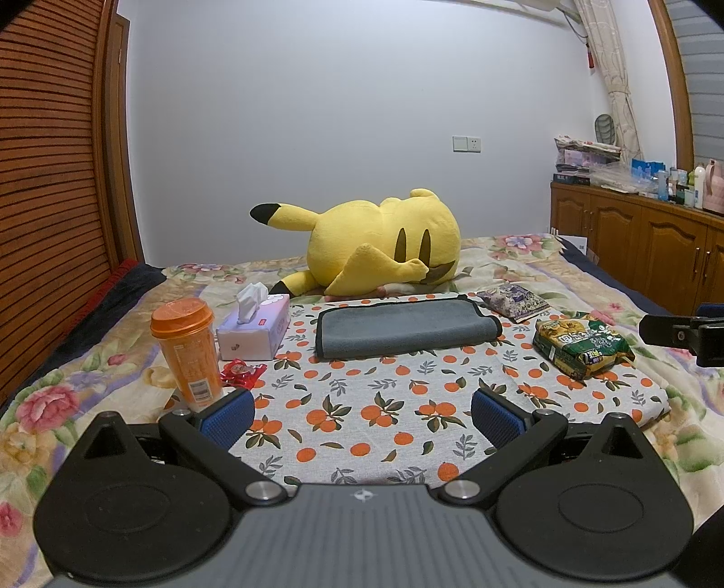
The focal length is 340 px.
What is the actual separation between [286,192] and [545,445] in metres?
1.84

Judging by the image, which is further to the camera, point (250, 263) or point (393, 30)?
point (393, 30)

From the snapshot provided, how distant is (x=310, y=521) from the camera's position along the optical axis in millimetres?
51

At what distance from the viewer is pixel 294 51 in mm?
1395

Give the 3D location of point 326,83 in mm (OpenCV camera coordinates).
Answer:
(-210, -1234, 1494)

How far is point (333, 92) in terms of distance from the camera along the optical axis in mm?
1519

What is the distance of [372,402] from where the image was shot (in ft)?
1.33

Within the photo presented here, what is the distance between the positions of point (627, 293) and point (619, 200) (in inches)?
32.64

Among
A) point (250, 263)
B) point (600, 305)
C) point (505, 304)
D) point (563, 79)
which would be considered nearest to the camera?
point (505, 304)

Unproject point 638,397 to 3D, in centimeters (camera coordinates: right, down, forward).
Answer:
(37.6, 11.5, 33.9)

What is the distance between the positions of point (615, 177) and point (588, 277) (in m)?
0.94

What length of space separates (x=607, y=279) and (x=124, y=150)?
7.762 feet

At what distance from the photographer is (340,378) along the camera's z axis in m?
0.46

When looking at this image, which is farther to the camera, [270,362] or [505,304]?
[505,304]

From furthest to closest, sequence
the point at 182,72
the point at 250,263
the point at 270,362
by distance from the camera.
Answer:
1. the point at 182,72
2. the point at 250,263
3. the point at 270,362

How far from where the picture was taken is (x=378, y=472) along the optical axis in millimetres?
299

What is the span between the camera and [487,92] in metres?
1.56

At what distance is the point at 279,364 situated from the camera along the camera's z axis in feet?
1.62

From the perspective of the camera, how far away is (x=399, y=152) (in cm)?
168.0

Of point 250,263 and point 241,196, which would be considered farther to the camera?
point 241,196

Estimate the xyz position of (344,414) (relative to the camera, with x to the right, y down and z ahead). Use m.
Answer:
(-0.025, 0.119, 0.385)

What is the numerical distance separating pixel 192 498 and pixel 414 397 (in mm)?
377

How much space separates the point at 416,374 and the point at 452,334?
10.5 cm
